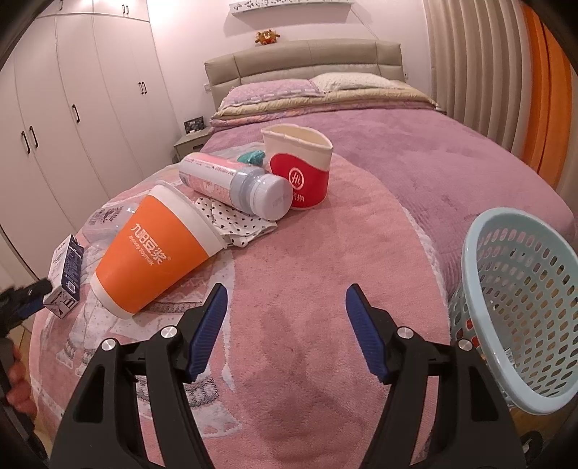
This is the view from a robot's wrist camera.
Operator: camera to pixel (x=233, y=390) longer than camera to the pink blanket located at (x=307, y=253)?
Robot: no
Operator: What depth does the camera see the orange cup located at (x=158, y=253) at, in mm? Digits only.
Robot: 147
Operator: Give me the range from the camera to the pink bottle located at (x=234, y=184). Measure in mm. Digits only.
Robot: 194
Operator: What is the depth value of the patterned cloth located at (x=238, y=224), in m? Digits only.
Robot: 0.206
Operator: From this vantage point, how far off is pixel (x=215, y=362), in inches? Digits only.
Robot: 4.9
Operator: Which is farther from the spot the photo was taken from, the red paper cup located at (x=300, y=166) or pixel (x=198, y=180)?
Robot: pixel (x=198, y=180)
